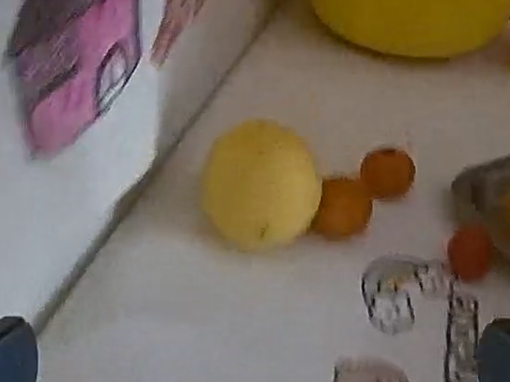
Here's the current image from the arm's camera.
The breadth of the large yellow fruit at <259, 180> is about 5.4 centimetres.
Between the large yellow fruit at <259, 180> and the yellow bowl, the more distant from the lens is the yellow bowl.
